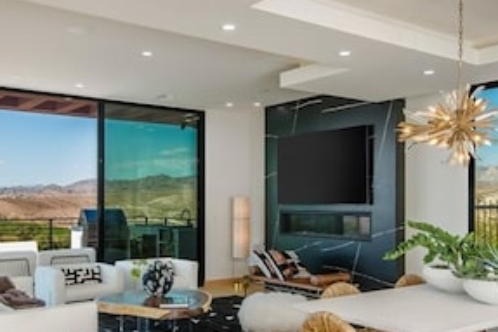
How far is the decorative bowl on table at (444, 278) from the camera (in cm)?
406.2
